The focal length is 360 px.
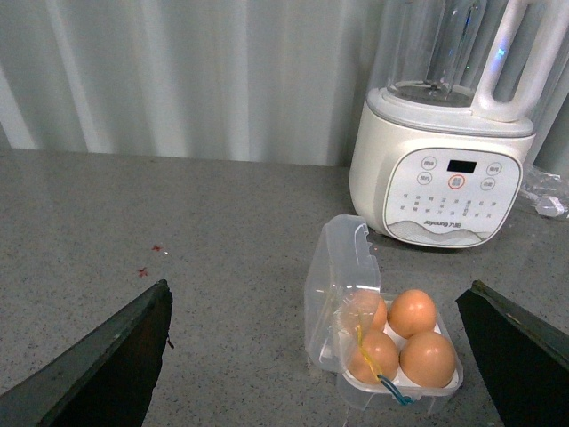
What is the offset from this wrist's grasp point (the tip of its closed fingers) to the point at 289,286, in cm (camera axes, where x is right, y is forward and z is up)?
(-0.2, 31.2, -5.6)

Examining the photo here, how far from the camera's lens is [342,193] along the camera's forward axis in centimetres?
61.4

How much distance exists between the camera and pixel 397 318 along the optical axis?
32.3 cm

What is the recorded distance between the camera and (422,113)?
16.31 inches

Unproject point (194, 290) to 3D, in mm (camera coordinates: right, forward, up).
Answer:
(-101, 399, -80)

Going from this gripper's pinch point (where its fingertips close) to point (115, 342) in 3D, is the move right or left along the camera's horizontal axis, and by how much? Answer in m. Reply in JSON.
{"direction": "left", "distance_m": 0.044}

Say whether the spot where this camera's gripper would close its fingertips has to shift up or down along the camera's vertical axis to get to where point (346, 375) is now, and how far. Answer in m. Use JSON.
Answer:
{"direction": "down", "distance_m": 0.104}

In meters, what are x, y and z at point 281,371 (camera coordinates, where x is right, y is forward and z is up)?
(-0.002, 0.320, -0.137)

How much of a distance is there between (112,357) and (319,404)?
0.877 feet

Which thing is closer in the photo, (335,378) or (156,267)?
(335,378)

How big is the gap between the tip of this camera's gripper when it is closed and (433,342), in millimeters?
227

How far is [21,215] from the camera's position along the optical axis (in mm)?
508

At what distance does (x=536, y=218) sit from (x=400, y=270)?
312mm

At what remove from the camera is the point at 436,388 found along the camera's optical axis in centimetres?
27.5

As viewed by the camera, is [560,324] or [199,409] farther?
[560,324]

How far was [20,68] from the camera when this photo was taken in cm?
64.2

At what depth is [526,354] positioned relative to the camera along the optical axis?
0.251ft

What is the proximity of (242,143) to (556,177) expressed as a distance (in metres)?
0.551

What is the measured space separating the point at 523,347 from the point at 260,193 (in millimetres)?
534

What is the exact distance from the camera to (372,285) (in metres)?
0.231

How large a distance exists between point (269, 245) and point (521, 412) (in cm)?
40.4

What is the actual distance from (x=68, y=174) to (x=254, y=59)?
384mm

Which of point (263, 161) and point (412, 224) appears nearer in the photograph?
point (412, 224)

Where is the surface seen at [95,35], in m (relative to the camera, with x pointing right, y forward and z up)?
(-0.322, 0.602, 0.315)

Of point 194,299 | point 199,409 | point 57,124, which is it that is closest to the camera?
point 199,409

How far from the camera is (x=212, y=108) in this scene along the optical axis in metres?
0.665

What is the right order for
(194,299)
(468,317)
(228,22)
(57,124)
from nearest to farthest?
(468,317)
(194,299)
(228,22)
(57,124)
